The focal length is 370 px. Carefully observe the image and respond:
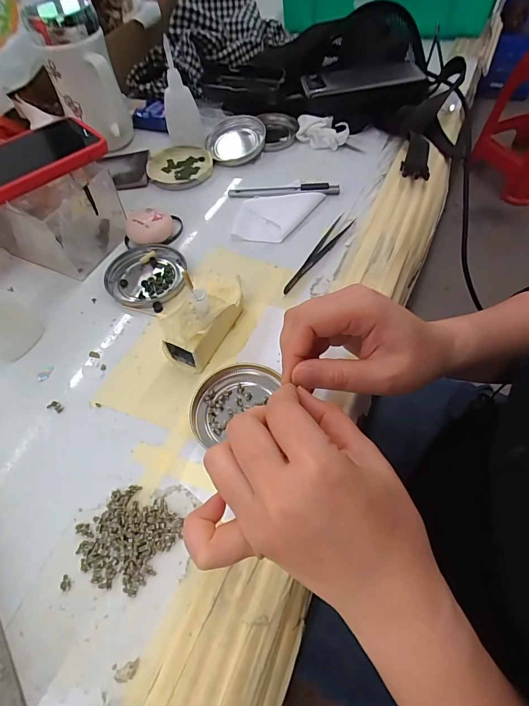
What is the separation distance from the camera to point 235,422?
0.183 metres

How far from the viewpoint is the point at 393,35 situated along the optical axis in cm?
53.6

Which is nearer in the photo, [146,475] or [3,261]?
[146,475]

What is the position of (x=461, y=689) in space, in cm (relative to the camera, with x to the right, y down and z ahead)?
(8.7, 15.0, 15.8)

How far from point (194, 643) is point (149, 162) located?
1.608 ft

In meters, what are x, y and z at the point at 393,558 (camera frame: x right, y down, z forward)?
(0.055, 0.088, 0.155)

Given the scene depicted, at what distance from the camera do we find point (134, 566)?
228 mm

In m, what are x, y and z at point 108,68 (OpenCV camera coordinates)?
(-0.178, -0.322, 0.439)

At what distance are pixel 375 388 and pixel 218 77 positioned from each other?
502mm

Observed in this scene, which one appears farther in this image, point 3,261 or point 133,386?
point 3,261

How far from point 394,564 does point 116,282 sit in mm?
339

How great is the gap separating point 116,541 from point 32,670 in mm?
78

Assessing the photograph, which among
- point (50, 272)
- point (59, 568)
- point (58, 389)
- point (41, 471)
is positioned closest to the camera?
point (59, 568)

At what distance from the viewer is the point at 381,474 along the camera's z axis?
17.3cm

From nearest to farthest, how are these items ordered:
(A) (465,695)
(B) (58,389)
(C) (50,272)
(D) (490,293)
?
(A) (465,695), (B) (58,389), (C) (50,272), (D) (490,293)

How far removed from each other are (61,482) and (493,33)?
0.928 meters

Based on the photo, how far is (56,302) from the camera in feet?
1.196

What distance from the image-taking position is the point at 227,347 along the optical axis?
322mm

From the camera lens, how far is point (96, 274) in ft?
1.247

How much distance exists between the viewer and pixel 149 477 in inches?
10.39

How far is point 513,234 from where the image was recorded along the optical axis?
166.2cm

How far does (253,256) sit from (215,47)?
35.3 centimetres
